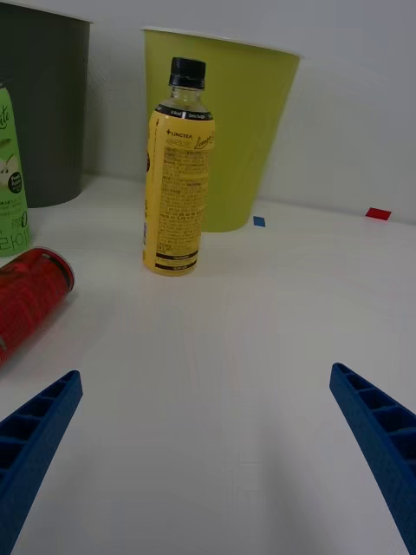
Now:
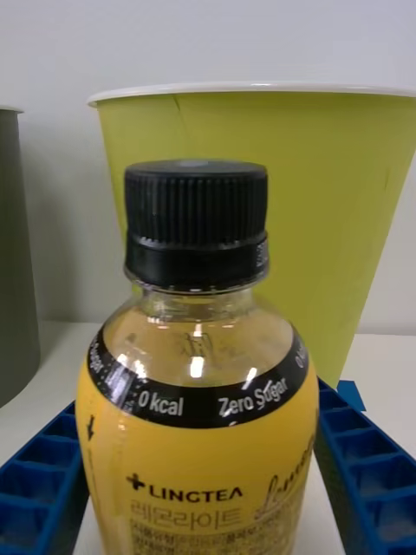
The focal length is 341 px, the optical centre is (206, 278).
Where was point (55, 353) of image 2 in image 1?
[90, 187]
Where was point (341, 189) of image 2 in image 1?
[249, 86]
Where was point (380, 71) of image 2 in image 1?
[301, 30]
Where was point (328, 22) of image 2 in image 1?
out of view
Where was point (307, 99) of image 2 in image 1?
[235, 45]
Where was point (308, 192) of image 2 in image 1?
[234, 85]
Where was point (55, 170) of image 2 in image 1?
[99, 65]
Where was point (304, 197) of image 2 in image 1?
[233, 87]
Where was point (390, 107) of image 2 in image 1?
[268, 52]
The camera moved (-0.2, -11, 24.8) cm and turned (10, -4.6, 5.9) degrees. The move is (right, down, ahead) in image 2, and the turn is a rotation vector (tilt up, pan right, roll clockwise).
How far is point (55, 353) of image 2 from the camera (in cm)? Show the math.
In image 1: (90, 187)
Lens distortion: small
Corrected for the turn = (90, 187) rotated by (-10, 4.6, -5.9) degrees = (117, 260)
Parallax in y = 260 - 353 = -93 px
Pixels from centre = 260 - 278 = -18 px
Depth = (focal length * move down - pixels from centre * move ahead) / parallax = (341 * (-11) - (-18) * 24.8) / (-93) = (-3751 - (-446.4)) / (-93) = -3304.6 / (-93) = 35.5 cm
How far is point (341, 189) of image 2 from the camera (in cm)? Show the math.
In image 1: (249, 86)
Lens distortion: small
Corrected for the turn = (249, 86) rotated by (-10, 4.6, -5.9) degrees = (257, 152)
Parallax in x = 257 - 341 = -84 px
Pixels from centre = 257 - 206 = 51 px
Depth = (focal length * move right - pixels from centre * move ahead) / parallax = (341 * (-0.2) - 51 * 24.8) / (-84) = (-68.2 - 1264.8) / (-84) = -1333 / (-84) = 15.9 cm
